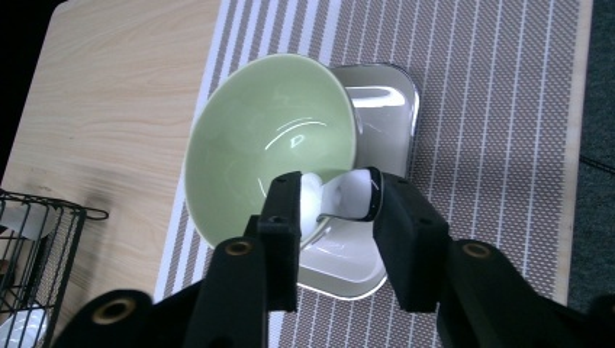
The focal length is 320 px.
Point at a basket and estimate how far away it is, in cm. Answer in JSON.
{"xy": [41, 221], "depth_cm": 34.7}
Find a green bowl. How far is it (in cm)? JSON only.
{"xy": [274, 129], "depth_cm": 23.2}
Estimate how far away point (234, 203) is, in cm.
21.8
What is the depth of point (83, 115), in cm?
46.0
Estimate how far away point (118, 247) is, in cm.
35.0
